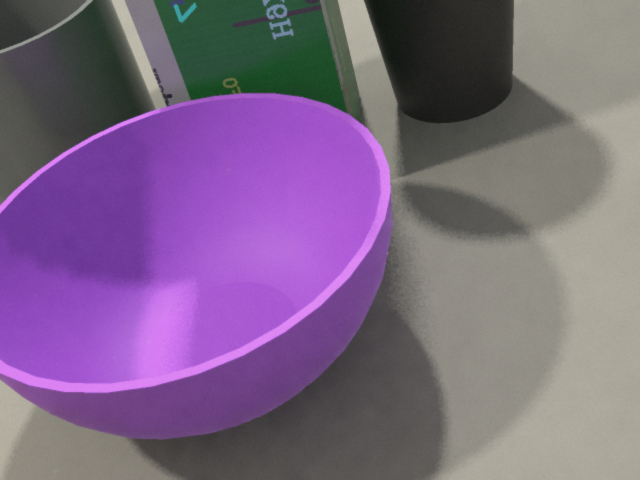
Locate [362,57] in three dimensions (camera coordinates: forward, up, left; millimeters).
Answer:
(456, 94, -22)

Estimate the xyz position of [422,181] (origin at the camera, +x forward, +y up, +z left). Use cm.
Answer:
(36.6, 2.4, -4.3)

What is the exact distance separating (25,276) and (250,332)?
8.2 cm

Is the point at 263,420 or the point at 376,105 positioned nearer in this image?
the point at 263,420

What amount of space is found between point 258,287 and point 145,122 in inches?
3.00

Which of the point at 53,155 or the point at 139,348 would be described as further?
the point at 53,155

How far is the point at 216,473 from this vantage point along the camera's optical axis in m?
0.28

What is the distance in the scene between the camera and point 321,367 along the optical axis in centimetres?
25.9

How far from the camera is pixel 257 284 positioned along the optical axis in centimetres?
33.5

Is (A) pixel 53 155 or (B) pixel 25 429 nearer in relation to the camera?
(B) pixel 25 429

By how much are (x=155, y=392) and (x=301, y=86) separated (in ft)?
0.50

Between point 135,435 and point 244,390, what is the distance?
1.59 inches

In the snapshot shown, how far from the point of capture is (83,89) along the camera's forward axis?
0.37 metres

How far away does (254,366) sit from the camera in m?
0.23

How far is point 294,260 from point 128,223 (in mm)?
67

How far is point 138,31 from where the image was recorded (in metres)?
0.32

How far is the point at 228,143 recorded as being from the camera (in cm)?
34.1

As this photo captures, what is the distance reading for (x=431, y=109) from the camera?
39.1cm

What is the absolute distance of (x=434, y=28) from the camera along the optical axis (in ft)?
1.18

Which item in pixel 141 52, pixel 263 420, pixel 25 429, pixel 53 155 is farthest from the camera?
pixel 141 52

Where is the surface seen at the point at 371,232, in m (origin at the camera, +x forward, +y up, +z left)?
(0.254, 0.002, -0.015)

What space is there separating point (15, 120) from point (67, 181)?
5.6 cm

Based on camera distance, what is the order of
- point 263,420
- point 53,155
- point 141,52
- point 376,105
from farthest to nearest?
point 141,52 > point 376,105 > point 53,155 > point 263,420
